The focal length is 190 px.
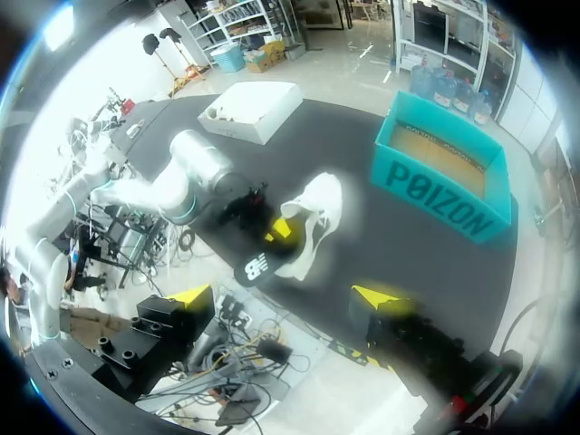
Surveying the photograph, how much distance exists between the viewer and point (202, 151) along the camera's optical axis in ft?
1.30

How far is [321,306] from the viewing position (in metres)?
0.41

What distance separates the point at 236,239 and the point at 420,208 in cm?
53.1

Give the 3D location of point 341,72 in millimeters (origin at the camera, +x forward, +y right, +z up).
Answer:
(1985, 803, 2057)

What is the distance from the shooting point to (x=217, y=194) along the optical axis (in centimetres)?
39.5

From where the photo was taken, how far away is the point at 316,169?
55.6cm

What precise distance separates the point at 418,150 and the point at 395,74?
2486mm

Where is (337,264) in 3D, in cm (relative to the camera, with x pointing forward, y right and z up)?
(44.2, 13.1, -10.7)

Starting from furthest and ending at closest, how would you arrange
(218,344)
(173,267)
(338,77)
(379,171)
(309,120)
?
(338,77)
(173,267)
(218,344)
(309,120)
(379,171)

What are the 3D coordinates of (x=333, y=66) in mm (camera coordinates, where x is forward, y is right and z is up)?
(2080, 745, 2262)

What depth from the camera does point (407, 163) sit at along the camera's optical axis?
1.107 ft

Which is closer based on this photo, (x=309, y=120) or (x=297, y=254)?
(x=297, y=254)

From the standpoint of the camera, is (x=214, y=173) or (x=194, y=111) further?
(x=194, y=111)

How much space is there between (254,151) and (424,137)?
24.31 inches

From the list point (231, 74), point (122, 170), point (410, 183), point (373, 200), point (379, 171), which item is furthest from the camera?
point (231, 74)

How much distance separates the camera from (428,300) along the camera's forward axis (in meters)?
0.34

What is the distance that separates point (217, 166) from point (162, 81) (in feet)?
16.09

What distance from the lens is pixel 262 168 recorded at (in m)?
0.62

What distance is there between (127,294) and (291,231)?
238.4 cm

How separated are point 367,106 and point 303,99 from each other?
1.40 m

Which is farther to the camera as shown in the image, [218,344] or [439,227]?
[218,344]

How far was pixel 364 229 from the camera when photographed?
1.485 feet

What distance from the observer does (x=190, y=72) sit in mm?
3307
